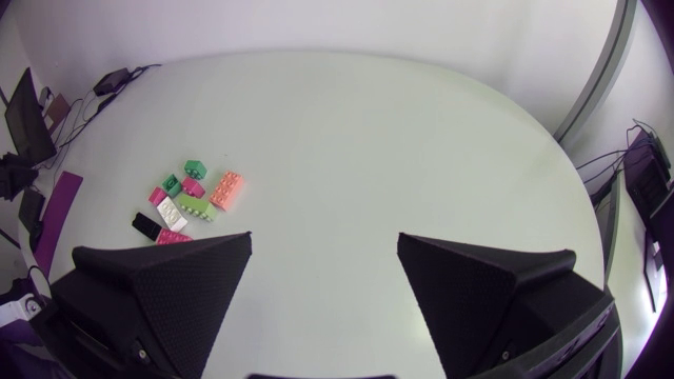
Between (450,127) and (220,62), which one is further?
(220,62)

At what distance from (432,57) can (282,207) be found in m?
0.60

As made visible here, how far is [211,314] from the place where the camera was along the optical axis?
70mm

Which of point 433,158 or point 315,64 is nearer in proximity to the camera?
point 433,158

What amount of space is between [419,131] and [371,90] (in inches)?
6.22

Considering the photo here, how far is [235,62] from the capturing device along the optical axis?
0.65m

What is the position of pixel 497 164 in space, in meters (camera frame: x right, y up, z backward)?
(0.339, 0.025, -0.394)

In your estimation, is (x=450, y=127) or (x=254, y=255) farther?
(x=450, y=127)

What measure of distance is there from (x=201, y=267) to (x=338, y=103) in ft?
1.56

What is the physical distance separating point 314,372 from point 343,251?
0.576 ft

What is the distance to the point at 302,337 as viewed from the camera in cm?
25.6

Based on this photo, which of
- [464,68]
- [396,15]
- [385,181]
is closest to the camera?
[385,181]

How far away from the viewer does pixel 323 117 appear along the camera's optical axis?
47.4cm

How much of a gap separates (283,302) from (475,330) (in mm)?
282

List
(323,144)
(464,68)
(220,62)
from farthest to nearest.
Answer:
(220,62)
(464,68)
(323,144)

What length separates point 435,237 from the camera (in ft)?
1.07

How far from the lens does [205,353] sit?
0.202 feet

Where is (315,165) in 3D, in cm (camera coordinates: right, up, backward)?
(-2.2, 1.9, -40.7)

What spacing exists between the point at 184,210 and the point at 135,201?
14.8 cm

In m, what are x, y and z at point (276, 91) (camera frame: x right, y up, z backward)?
(-0.123, 0.205, -0.537)

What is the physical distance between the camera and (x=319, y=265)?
12.29 inches

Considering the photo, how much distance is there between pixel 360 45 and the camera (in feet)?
2.04

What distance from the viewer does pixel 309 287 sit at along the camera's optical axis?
294 mm
